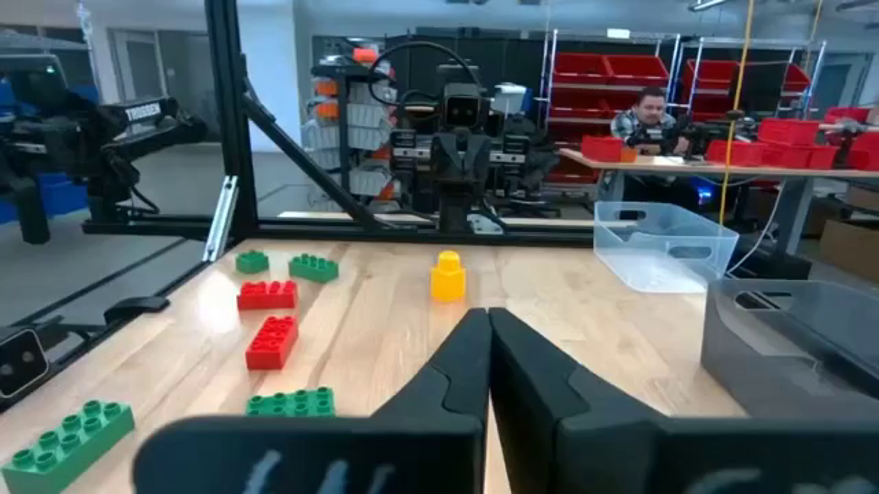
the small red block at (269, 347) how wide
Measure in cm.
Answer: Roughly 3.4 centimeters
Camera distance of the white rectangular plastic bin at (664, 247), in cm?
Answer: Roughly 57.6 centimeters
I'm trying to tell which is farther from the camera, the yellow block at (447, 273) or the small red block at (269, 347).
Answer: The yellow block
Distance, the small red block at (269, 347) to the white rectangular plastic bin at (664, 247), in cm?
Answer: Roughly 48.9 centimeters
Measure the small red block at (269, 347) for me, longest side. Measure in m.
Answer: Roughly 0.059 meters
